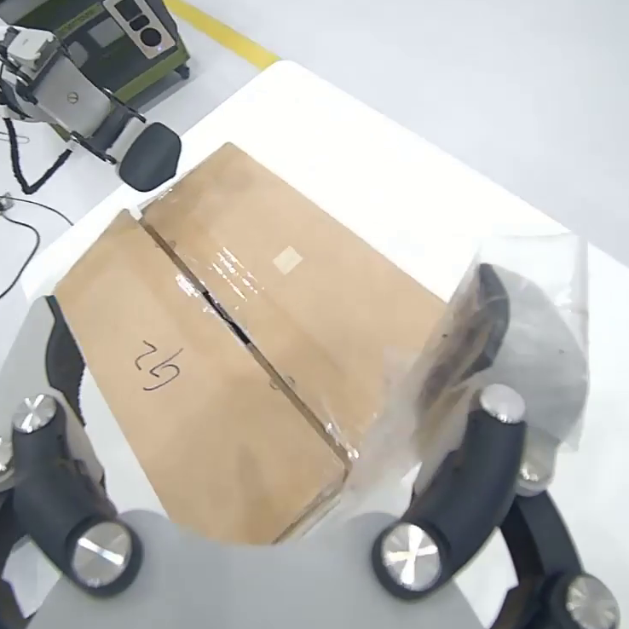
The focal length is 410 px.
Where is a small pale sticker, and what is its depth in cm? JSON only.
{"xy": [285, 262], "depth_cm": 33.2}
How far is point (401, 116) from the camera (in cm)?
138.0
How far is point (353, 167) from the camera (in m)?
0.556
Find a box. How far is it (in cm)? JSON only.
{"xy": [240, 333], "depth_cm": 32.0}
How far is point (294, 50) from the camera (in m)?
1.719
